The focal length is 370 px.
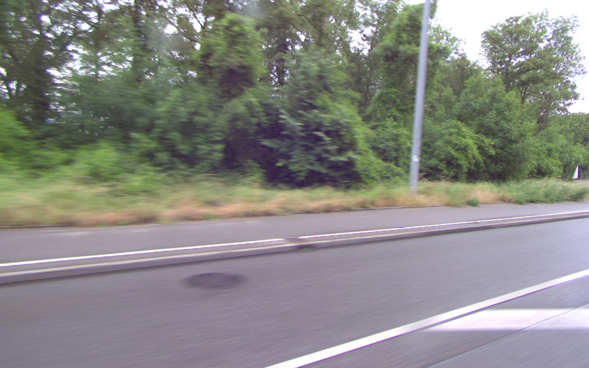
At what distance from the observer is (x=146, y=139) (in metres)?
12.1

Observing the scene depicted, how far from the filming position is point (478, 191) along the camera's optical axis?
55.1 ft

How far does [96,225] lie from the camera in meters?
7.52

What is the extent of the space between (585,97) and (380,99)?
27.4m

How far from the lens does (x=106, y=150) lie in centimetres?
1150

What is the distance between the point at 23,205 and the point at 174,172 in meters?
5.32

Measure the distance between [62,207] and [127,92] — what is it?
6584 millimetres

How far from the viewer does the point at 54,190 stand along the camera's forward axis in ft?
27.4

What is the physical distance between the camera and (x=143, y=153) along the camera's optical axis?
1254 cm

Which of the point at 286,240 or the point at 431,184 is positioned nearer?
the point at 286,240

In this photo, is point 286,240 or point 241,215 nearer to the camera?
point 286,240

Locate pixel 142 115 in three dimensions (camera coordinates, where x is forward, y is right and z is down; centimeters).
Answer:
(1323, -548, -237)

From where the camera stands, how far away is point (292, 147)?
14.7 metres

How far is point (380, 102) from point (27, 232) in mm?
20721

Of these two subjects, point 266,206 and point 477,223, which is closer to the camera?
point 266,206

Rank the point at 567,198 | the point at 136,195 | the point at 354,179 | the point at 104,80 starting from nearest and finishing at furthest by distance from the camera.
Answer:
the point at 136,195 < the point at 104,80 < the point at 354,179 < the point at 567,198

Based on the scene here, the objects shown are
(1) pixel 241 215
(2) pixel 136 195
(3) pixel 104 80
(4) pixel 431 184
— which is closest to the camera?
(1) pixel 241 215

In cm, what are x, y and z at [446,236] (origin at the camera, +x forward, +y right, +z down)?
(912, 362, 120)

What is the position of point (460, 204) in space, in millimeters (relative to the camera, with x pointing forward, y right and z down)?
(14565, 6297, 749)

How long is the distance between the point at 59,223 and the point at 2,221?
0.97 m

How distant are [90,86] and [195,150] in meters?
4.50

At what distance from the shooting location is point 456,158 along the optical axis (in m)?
21.5

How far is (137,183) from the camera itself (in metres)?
10.7
